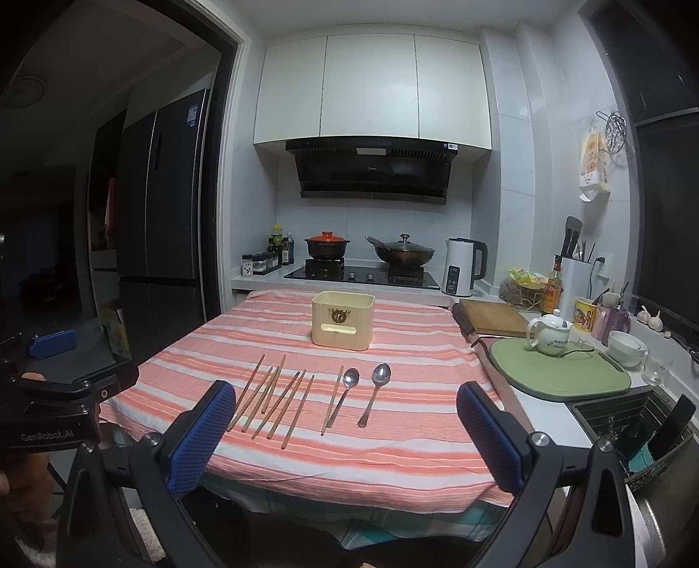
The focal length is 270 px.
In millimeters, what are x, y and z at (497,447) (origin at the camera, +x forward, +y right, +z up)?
(75, 55, -52)

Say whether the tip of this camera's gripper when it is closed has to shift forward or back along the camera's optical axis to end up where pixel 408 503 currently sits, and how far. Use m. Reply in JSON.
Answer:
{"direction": "forward", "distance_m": 0.151}

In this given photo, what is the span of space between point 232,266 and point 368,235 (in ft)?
2.817

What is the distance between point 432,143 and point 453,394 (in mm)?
1158

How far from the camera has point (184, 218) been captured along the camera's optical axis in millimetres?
1152

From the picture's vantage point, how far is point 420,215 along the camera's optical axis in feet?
5.152

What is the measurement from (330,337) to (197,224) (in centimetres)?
93.4

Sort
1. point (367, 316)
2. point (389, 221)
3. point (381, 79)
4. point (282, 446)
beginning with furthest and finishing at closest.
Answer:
point (389, 221) > point (381, 79) > point (367, 316) > point (282, 446)

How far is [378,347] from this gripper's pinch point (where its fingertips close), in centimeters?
62.7

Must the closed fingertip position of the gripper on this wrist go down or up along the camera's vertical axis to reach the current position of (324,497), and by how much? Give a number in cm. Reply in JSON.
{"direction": "down", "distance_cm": 23.9}

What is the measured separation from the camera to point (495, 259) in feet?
3.641

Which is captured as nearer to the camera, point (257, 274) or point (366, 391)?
point (366, 391)

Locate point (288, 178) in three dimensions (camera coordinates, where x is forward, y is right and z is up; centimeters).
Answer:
(163.6, -37.3, 82.6)

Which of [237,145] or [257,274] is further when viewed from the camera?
[257,274]

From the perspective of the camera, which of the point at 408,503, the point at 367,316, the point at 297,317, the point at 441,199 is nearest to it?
the point at 408,503

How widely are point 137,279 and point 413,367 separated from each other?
168.1 centimetres

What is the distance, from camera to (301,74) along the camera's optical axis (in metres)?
1.078

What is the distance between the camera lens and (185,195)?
1117 millimetres

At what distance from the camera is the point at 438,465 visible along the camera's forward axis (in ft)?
1.098

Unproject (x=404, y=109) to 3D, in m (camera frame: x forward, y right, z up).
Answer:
(1.071, 0.299, 0.971)

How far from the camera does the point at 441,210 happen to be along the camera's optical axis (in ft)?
5.036

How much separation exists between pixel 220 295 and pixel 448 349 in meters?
1.044

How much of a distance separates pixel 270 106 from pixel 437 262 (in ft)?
4.559

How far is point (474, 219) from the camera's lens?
1448 millimetres

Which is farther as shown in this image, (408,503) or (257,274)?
(257,274)

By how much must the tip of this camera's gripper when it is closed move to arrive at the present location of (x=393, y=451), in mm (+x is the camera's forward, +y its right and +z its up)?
(241, 76, -198)

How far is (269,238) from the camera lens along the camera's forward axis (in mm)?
1583
